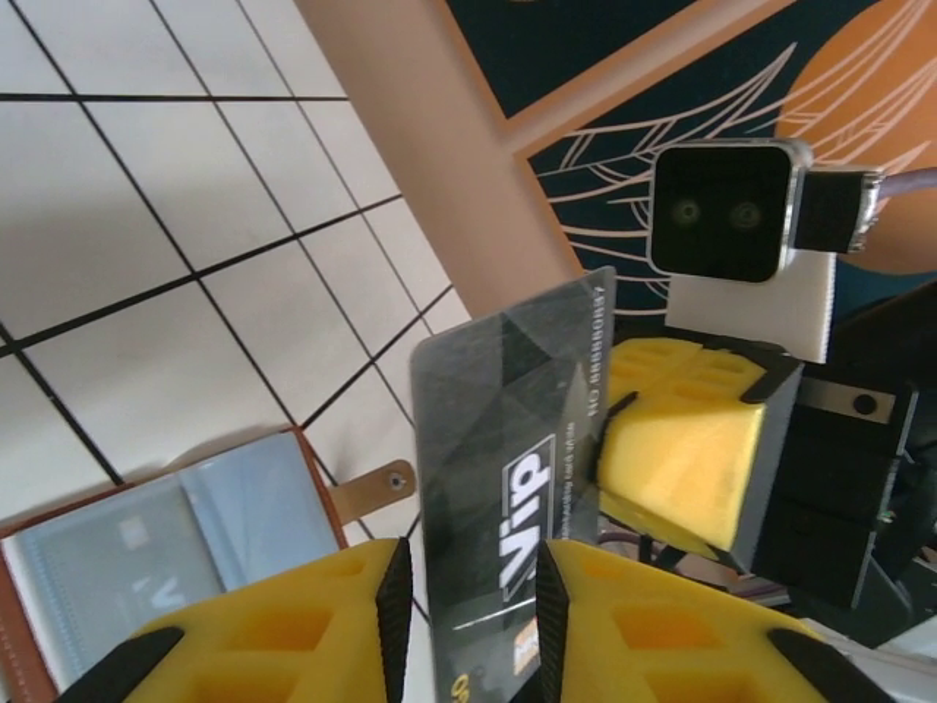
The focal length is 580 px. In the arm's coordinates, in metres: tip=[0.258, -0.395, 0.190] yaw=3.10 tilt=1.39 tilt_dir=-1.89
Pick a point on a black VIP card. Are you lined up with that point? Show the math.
Black VIP card: at (508, 387)
Spot straight below the gripper: (467, 567)
Error right in the image ≈ -0.015 m (as if seen from straight overhead; perspective puts the point's pixel right of the landing spot)
Error up in the image ≈ 0.019 m
Image right, in the arm's axes = (cos(yaw), sin(yaw)) = (cos(3.10), sin(3.10)) = (-0.999, 0.042)
Image up, in the arm's axes = (-sin(yaw), cos(yaw)) = (-0.042, -0.999)
Move = error right × image right + error up × image up = -0.015 × (-0.999, 0.042) + 0.019 × (-0.042, -0.999) = (0.014, -0.020) m
Goal = tip + move = (0.258, -0.395) + (0.014, -0.020) = (0.272, -0.415) m
Length of the move = √(0.014² + (-0.020)²) = 0.024 m
Lined up (within 0.02 m)? 0.024 ≥ 0.02, so no
